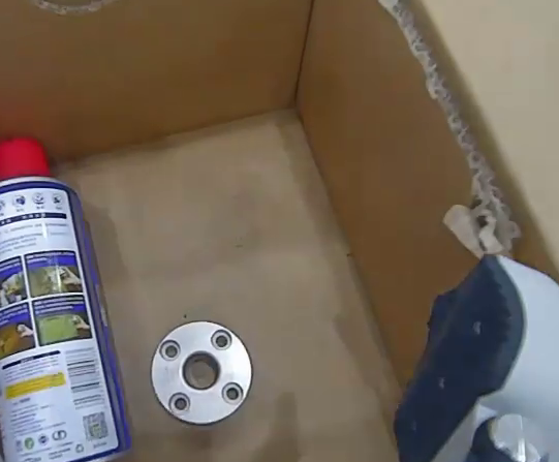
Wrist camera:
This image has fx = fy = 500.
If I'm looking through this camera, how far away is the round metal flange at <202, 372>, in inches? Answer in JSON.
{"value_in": 11.0}

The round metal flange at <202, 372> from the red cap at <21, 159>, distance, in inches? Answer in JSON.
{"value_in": 6.4}

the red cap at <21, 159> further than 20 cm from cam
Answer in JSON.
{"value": true}

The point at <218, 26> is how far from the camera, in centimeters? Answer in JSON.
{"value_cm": 24.9}

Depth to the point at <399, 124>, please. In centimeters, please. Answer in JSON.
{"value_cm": 21.1}

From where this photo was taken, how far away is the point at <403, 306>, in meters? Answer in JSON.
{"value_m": 0.256}

